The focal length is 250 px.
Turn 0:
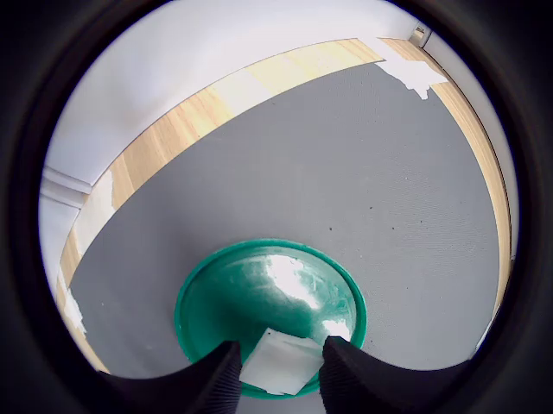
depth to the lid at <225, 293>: 96 millimetres
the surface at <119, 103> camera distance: 73 millimetres
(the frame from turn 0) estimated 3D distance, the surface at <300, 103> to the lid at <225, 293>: 98 millimetres
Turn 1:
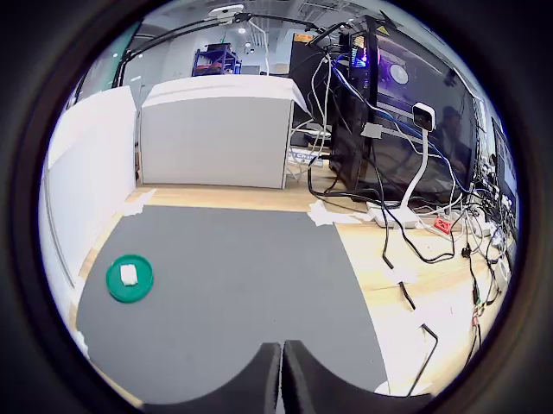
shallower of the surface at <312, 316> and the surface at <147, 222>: the surface at <312, 316>
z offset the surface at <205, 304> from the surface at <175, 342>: 57 millimetres
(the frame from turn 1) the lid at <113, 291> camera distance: 211 millimetres
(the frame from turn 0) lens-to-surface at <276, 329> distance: 95 millimetres
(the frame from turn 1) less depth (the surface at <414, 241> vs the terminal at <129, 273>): the terminal at <129, 273>
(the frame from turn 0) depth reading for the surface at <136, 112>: 92 millimetres
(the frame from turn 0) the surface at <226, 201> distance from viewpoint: 105 millimetres
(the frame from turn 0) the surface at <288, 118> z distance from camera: 112 millimetres
